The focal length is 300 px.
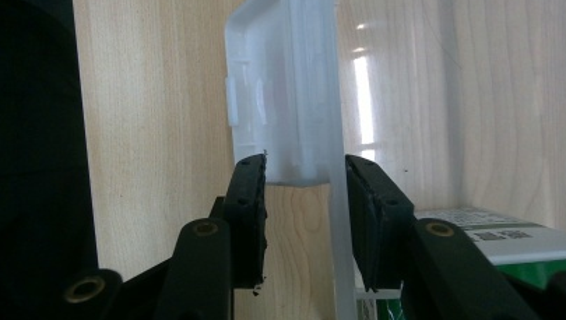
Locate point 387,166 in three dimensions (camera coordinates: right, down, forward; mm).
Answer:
(60, 4, 174)

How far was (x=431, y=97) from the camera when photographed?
0.17 meters

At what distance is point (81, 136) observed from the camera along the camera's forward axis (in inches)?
8.55

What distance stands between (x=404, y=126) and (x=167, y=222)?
149mm

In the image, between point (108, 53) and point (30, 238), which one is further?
point (30, 238)

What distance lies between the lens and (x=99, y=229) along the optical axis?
0.18m

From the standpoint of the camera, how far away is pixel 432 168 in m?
0.17

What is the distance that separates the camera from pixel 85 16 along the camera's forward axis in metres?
0.18

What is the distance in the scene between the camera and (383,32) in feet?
0.57

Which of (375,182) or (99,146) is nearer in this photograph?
(375,182)

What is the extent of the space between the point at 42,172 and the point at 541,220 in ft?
1.05

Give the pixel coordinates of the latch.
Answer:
(232, 101)

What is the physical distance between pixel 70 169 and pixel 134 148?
0.08 meters

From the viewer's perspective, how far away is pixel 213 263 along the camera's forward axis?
6.0 centimetres

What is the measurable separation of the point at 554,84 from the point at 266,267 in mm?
192

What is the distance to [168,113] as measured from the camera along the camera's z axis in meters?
0.18

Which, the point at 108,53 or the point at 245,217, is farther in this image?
the point at 108,53

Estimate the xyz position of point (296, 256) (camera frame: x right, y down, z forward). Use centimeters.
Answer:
(0.8, 5.6, 17.6)
